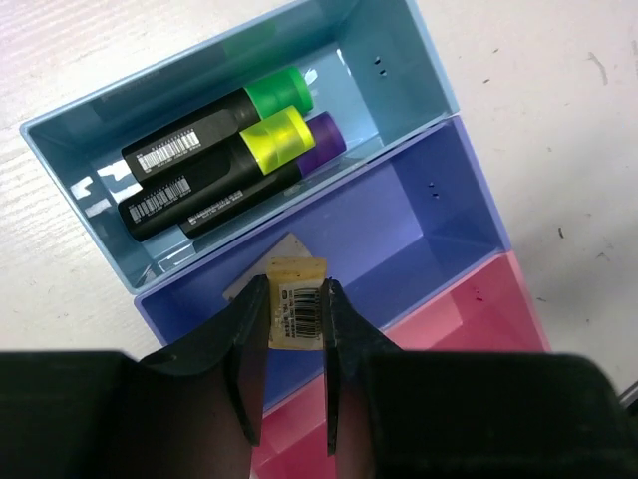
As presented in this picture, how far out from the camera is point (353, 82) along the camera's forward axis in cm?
24.0

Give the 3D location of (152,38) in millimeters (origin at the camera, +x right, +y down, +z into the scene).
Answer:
(-87, -111, 210)

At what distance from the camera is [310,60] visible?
0.758 feet

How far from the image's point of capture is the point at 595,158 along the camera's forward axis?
11.97 inches

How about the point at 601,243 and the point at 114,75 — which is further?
the point at 601,243

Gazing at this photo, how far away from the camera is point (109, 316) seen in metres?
0.22

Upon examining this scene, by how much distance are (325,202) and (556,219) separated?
7.48 inches

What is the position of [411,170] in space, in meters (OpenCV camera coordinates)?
(0.060, -0.044, 0.237)

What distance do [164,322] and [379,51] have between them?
0.17 m

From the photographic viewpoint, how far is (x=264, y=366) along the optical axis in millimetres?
132

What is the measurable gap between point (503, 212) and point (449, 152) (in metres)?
0.12

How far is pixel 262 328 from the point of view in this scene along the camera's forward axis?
12.4 centimetres

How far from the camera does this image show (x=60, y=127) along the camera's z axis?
151 millimetres

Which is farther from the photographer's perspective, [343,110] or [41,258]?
[343,110]

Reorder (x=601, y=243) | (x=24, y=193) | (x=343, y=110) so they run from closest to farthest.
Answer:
(x=24, y=193), (x=343, y=110), (x=601, y=243)

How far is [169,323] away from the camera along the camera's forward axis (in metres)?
0.18

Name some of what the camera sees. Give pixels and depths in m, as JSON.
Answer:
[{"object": "yellow-capped highlighter", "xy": [277, 138], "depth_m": 0.200}, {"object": "dark blue tray", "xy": [420, 239], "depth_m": 0.264}, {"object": "green-capped highlighter", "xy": [279, 95], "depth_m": 0.212}, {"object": "light blue tray", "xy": [60, 165], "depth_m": 0.151}, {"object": "tiny tan block", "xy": [296, 269], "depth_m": 0.137}]

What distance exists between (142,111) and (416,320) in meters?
0.21
